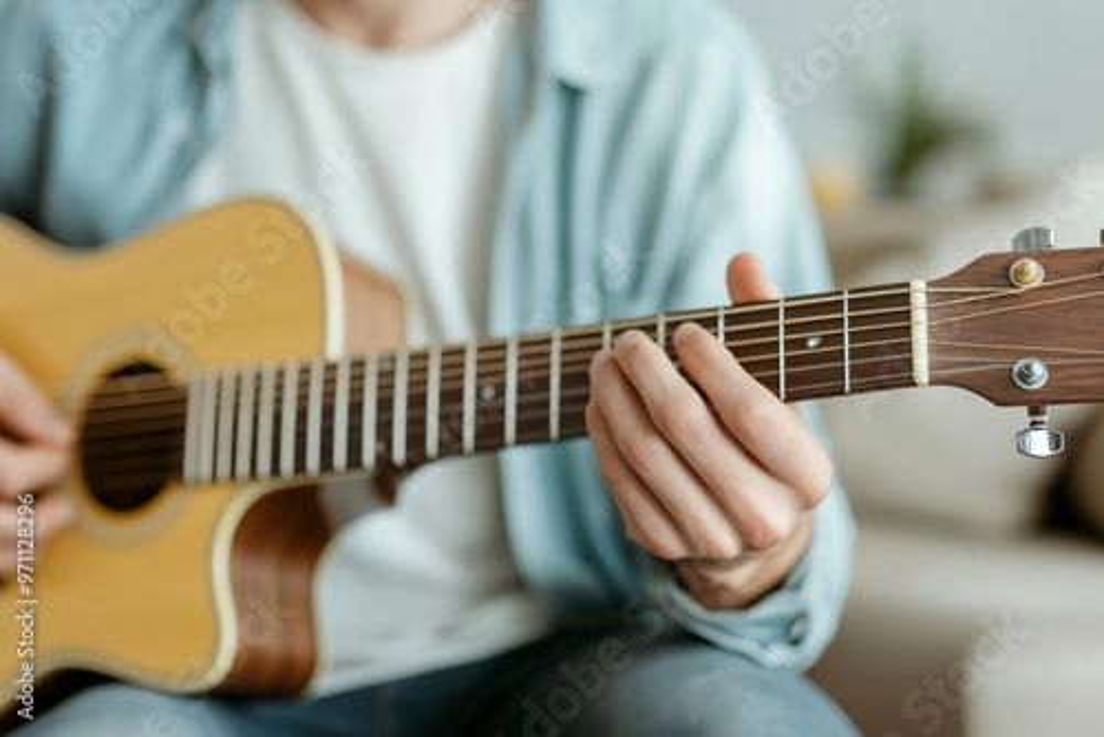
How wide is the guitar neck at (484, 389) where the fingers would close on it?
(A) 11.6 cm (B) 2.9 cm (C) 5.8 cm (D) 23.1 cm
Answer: (C) 5.8 cm
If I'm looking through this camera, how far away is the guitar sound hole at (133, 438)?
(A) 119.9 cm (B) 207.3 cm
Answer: (A) 119.9 cm
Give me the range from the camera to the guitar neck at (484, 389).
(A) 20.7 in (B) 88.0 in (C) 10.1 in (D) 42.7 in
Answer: (D) 42.7 in
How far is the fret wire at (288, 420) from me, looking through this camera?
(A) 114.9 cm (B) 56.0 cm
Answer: (A) 114.9 cm
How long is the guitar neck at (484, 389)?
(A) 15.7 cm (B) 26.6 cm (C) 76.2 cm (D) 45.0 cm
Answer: (D) 45.0 cm
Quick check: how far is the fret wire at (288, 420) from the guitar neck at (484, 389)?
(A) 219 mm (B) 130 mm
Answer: (B) 130 mm
